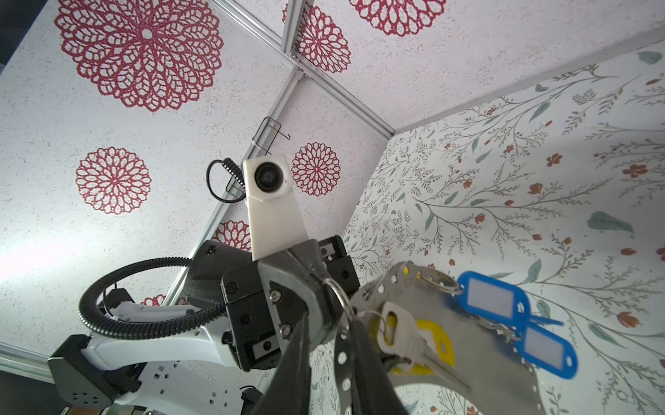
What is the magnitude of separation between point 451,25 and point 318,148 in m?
0.470

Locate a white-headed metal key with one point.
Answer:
(399, 330)

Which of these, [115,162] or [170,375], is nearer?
[170,375]

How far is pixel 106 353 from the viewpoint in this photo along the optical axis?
0.288 m

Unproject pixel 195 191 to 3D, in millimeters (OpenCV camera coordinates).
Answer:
(-401, -28, 688)

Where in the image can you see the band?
[339, 362]

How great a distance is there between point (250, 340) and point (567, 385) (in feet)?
0.876

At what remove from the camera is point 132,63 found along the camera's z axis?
24.61 inches

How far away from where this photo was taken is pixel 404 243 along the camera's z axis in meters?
0.470

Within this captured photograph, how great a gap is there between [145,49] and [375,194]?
29.10 inches

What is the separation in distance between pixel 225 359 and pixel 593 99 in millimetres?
533

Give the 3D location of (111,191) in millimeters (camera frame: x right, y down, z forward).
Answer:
(-597, -26, 630)

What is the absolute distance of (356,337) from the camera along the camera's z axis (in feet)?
0.265

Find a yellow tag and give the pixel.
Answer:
[435,341]

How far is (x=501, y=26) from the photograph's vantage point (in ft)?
1.228

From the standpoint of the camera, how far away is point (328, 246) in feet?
0.666

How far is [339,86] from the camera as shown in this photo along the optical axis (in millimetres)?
763

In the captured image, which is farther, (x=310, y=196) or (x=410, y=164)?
(x=310, y=196)

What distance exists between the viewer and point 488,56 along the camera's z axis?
42.7 cm

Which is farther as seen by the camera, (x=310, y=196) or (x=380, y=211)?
(x=310, y=196)
